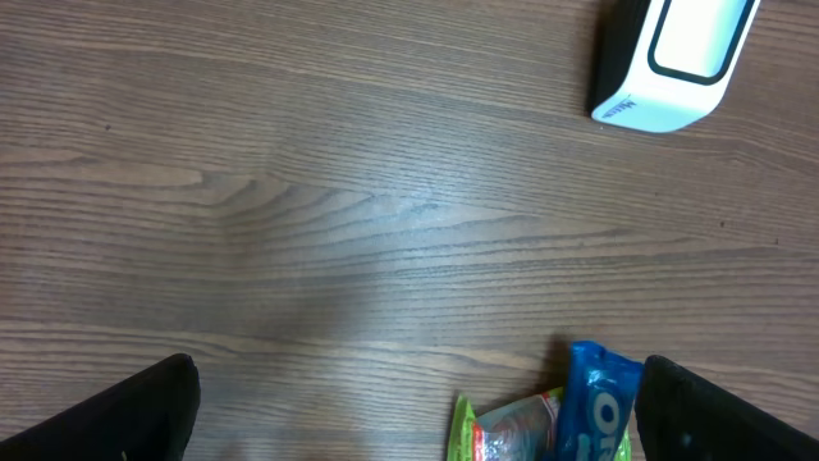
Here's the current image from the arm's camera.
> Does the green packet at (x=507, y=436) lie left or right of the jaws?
Right.
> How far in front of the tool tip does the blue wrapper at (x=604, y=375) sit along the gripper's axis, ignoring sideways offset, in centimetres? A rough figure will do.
~16 cm.
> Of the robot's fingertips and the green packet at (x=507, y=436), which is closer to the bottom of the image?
The green packet at (x=507, y=436).
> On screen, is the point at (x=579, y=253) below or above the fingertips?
Above.
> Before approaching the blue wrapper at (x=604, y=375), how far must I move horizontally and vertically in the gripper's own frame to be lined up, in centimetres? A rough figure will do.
Right 15 cm, then down 16 cm.
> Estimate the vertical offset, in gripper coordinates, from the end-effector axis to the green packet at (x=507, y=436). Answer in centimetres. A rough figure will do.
Down 23 cm.
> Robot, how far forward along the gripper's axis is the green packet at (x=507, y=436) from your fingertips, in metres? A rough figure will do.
~0.17 m.
